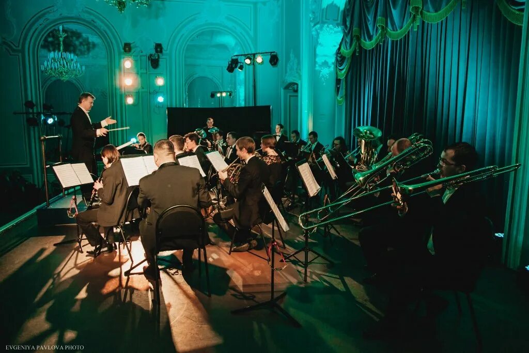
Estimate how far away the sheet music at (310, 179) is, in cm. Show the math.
Opposite edges: (300, 164), (316, 195)
True size ≈ 35.4 cm
Size in the image = √((316 - 300)² + (195 - 164)²) = 35 px
Focal length ≈ 360 px
Depth = focal length × true size / size in the image = 360 × 35.4 / 35 = 364.1 cm
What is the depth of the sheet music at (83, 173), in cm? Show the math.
Opposite edges: (77, 163), (88, 183)
True size ≈ 30.8 cm
Size in the image = √((88 - 77)² + (183 - 163)²) = 23 px
Depth = focal length × true size / size in the image = 360 × 30.8 / 23 = 482.1 cm
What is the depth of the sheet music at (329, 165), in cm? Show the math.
Opposite edges: (323, 154), (335, 179)
True size ≈ 35.4 cm
Size in the image = √((335 - 323)² + (179 - 154)²) = 28 px
Depth = focal length × true size / size in the image = 360 × 35.4 / 28 = 455.1 cm
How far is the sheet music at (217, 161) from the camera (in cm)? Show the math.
Opposite edges: (211, 151), (223, 170)
True size ≈ 30.6 cm
Size in the image = √((223 - 211)² + (170 - 151)²) = 22 px
Depth = focal length × true size / size in the image = 360 × 30.6 / 22 = 500.7 cm
